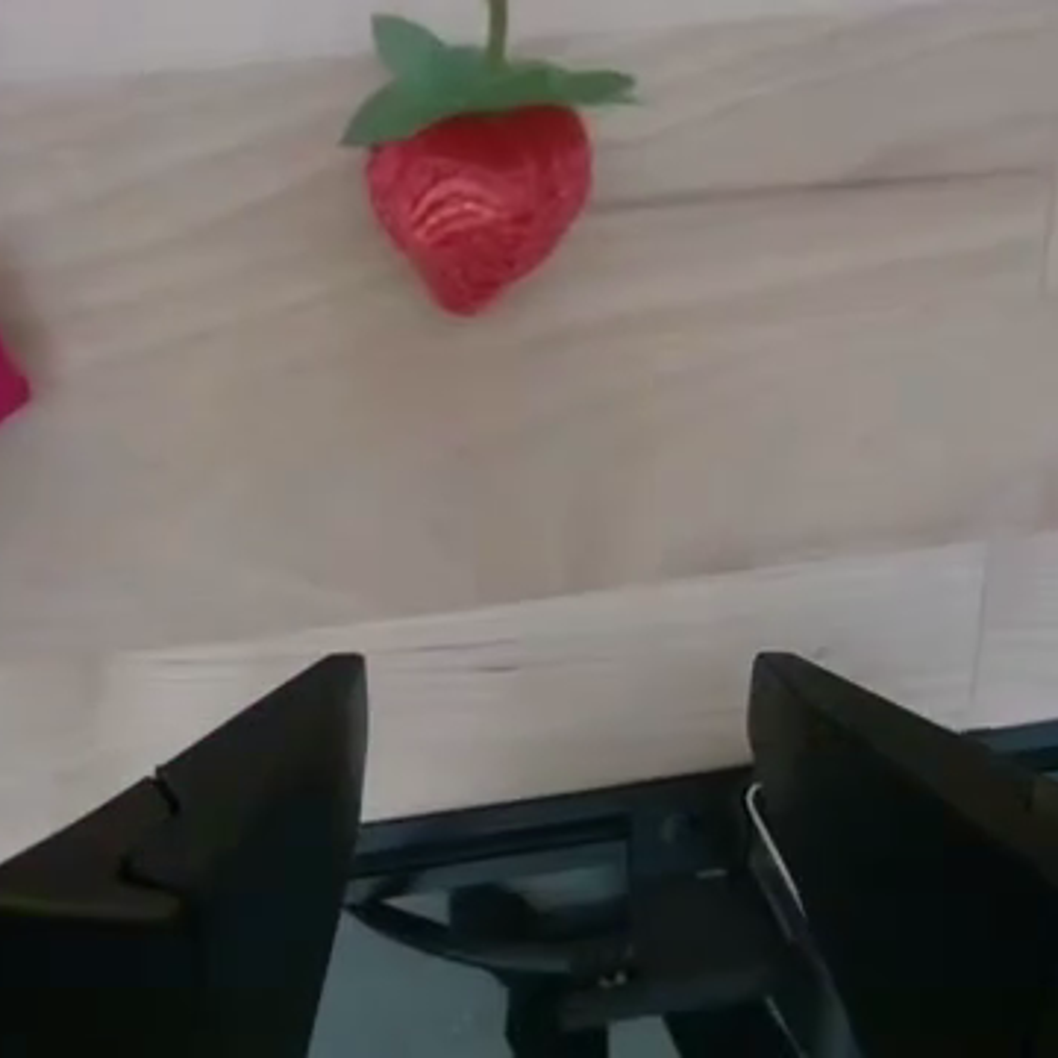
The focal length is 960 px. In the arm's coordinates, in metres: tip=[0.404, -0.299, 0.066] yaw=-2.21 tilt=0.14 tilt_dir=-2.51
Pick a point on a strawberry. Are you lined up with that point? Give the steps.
Strawberry: pixel (474, 183)
Where the gripper would land: (489, 503)
Gap right in the picture ≈ -0.006 m
Gap up in the picture ≈ 0.055 m
Picture right, in the arm's axes = (cos(yaw), sin(yaw)) = (cos(-2.21), sin(-2.21)) = (-0.597, -0.803)
Picture up, in the arm's axes = (-sin(yaw), cos(yaw)) = (0.803, -0.597)
Move = gap right × picture right + gap up × picture up = -0.006 × (-0.597, -0.803) + 0.055 × (0.803, -0.597) = (0.048, -0.028) m
Goal = tip + move = (0.404, -0.299) + (0.048, -0.028) = (0.452, -0.327) m
Distance to move = √(0.048² + (-0.028)²) = 0.056 m
Lined up (within 0.02 m)? 0.056 ≥ 0.02, so no
